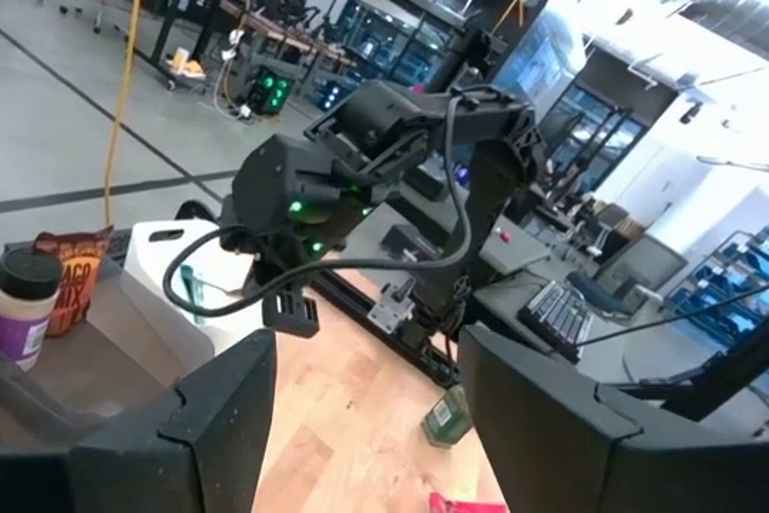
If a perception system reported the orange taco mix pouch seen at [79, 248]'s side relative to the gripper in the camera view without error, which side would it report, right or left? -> Left.
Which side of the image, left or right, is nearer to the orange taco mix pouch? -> Left.
